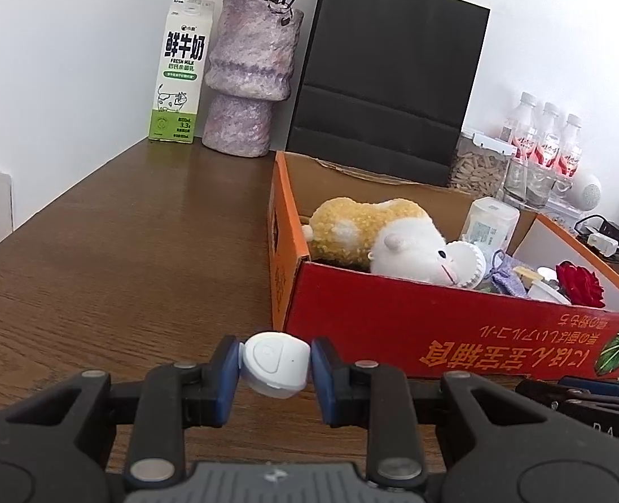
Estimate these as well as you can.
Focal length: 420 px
the black paper bag at (385, 86) depth estimate:
58.0 centimetres
pixel (411, 341) distance from lens:
23.3 centimetres
the red cardboard box at (444, 317) depth:
22.6 centimetres
